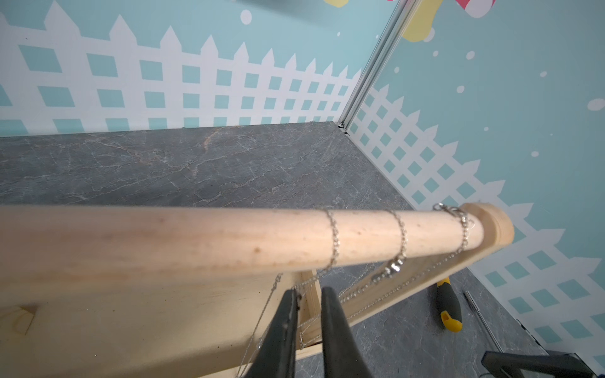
**Question:** If you stood beside the camera facing the same way as the lens, which side is the jewelry display stand at column 135, row 315 on, left or right?
**Answer:** left

**Question:** Imagine arms parked at each side of the frame. Which arm, left or right, would need to stretch more to reach the screwdriver at column 448, row 305?
**Answer:** left

**Question:** If the gripper needs to reach the screwdriver at column 448, row 305, does it go right or left from the camera's viewpoint?
**Answer:** right

